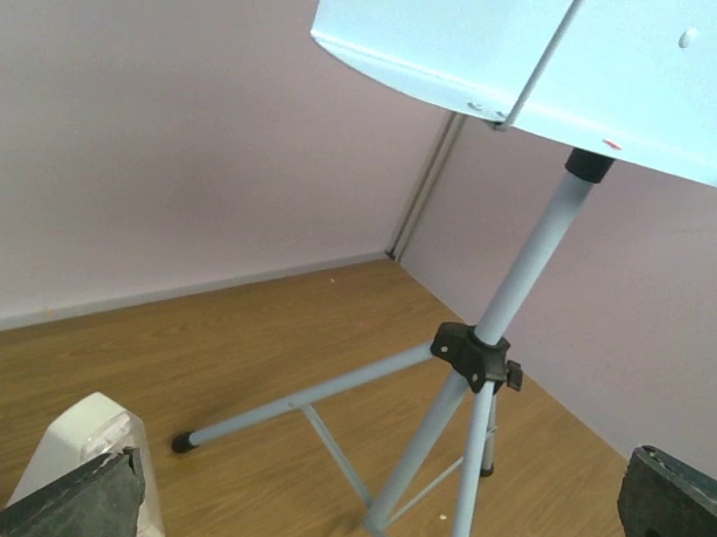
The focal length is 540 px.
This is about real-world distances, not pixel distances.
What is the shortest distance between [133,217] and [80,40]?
0.21m

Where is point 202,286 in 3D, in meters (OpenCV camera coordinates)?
(-0.221, 0.027, 0.770)

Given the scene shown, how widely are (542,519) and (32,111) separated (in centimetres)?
69.6

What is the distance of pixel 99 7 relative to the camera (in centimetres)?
49.9

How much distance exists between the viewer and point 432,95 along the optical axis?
7.13 inches

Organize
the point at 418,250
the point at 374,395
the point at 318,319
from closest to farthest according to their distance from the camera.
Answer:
the point at 374,395, the point at 318,319, the point at 418,250

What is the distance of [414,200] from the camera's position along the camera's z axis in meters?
1.03

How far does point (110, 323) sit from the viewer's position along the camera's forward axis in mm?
651

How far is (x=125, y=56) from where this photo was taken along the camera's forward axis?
0.54 metres

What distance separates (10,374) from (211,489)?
237 mm

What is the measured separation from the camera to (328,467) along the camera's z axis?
0.58 meters

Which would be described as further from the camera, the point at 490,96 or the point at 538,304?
the point at 538,304

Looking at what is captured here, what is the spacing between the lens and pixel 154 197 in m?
0.65

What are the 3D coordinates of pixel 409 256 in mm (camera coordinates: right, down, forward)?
(103, -23, 1090)

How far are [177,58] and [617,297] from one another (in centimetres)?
69.4

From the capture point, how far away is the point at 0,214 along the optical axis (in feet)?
1.79

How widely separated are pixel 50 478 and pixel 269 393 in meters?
0.35

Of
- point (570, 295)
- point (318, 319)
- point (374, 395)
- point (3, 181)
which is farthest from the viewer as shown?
point (570, 295)

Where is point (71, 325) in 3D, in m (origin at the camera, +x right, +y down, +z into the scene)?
(-0.332, 0.066, 0.628)

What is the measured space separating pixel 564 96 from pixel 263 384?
0.52 m

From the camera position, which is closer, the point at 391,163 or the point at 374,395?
the point at 374,395

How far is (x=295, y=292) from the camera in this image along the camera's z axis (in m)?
0.84

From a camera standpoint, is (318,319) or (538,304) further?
(538,304)
